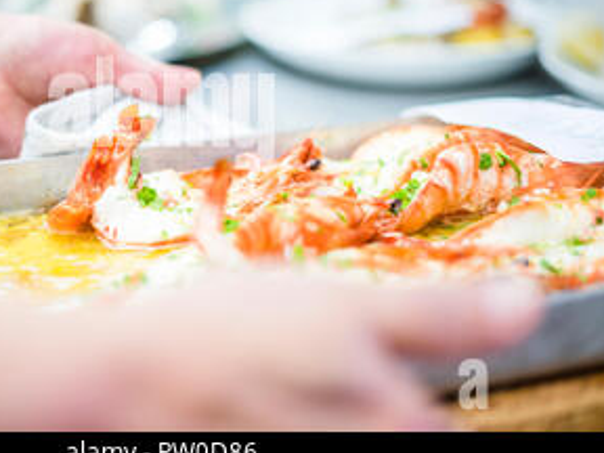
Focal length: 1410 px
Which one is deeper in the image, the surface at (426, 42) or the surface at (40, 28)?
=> The surface at (426, 42).
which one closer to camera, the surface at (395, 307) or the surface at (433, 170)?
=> The surface at (395, 307).
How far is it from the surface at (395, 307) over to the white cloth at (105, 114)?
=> 341mm.
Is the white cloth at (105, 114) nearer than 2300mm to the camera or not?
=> Yes.
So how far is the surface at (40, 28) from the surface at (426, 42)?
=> 363mm.
